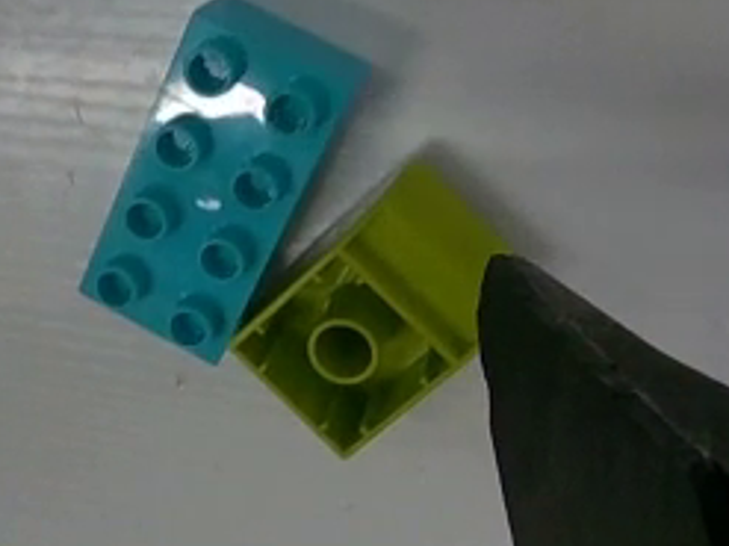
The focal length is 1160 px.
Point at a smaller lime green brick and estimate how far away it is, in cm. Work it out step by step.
Location: (370, 326)
Opposite edges: (289, 407), (479, 217)
Apparent size = sqrt((479 - 289)^2 + (407 - 217)^2) = 269 px
Physical size: about 5.1 cm
Distance = focal length * physical size / apparent size = 1160 * 5.1 / 269 = 22.0 cm
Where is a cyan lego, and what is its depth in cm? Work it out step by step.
Location: (252, 104)
Opposite edges: (137, 322), (291, 25)
Apparent size = sqrt((291 - 137)^2 + (322 - 25)^2) = 335 px
Physical size: about 6.6 cm
Distance = focal length * physical size / apparent size = 1160 * 6.6 / 335 = 22.9 cm
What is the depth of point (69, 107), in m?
0.24
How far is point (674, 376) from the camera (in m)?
0.10
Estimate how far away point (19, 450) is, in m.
0.27
